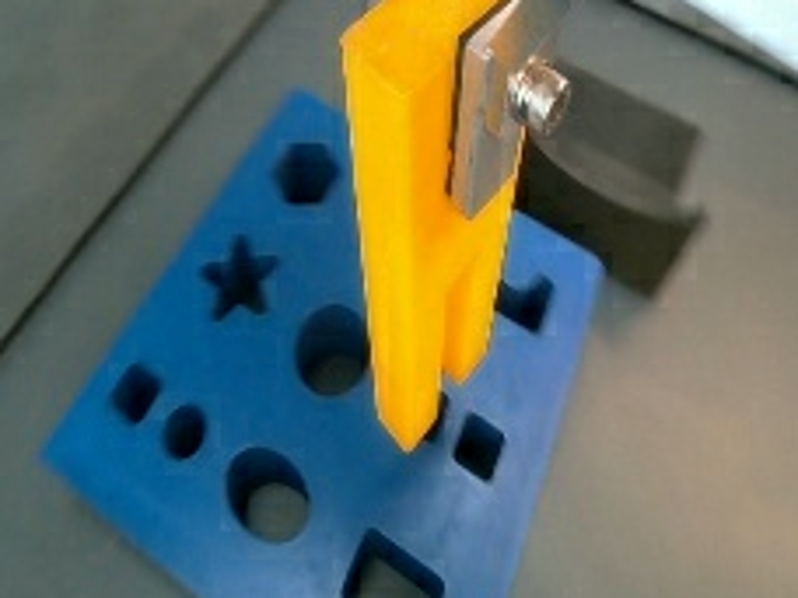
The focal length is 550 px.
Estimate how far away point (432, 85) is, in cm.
11.7
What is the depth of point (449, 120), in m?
0.13
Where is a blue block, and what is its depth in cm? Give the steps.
Position in the image: (397, 582)
Edge pixels: (157, 280), (527, 526)
Apparent span = √((527 - 157)² + (526 - 280)²) = 444 px
True span ≈ 22.7 cm
Distance from the camera = focal length · true span / apparent span = 550 · 22.7 / 444 = 28.1 cm
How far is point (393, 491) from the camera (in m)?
0.27
